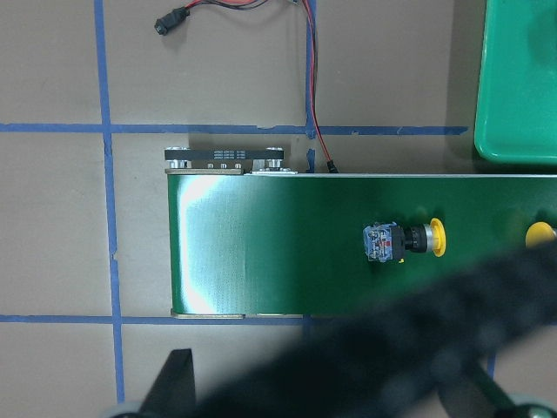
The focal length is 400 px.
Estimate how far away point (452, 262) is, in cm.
43.0
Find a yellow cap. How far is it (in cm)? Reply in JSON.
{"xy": [439, 239], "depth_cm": 40.7}
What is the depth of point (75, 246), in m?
0.497
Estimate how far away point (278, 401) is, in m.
0.157
